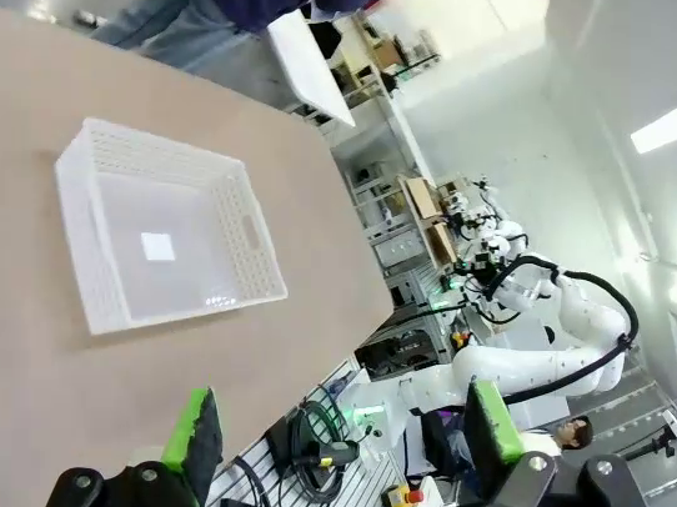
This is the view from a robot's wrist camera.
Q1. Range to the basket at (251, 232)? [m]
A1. about 0.63 metres

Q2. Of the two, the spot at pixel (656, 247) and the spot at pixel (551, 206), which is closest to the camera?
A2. the spot at pixel (656, 247)

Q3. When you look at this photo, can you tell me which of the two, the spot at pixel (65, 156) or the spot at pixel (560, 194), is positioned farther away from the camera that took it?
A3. the spot at pixel (560, 194)

